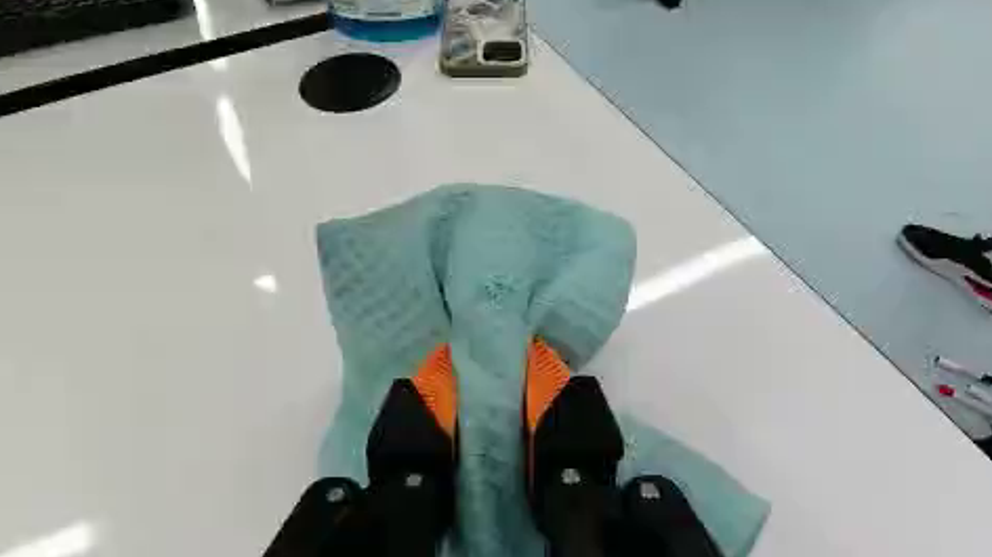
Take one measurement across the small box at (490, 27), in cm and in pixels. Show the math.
Physical size ≈ 8.2 cm
Edge pixels: (442, 27), (528, 27)
Size in the image = 528 - 442 = 86 px
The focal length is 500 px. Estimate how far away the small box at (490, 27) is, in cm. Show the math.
Depth = focal length × physical size / size in the image = 500 × 8.2 / 86 = 47.7 cm
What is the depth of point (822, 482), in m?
0.246
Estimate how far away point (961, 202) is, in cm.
145.7
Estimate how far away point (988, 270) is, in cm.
122.1
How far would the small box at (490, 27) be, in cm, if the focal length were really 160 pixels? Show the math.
Depth = focal length × physical size / size in the image = 160 × 8.2 / 86 = 15.3 cm
